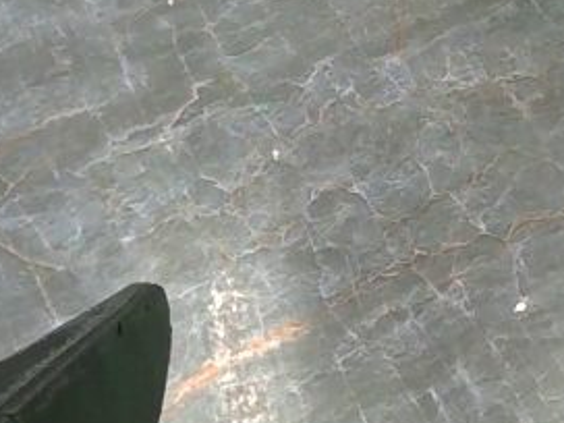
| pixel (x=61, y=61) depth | 34.9 centimetres |
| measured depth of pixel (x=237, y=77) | 34.1 centimetres |
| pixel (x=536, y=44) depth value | 33.1 centimetres |
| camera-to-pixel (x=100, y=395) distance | 11.9 centimetres |
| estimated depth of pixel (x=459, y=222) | 32.9 centimetres |
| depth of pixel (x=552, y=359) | 32.1 centimetres |
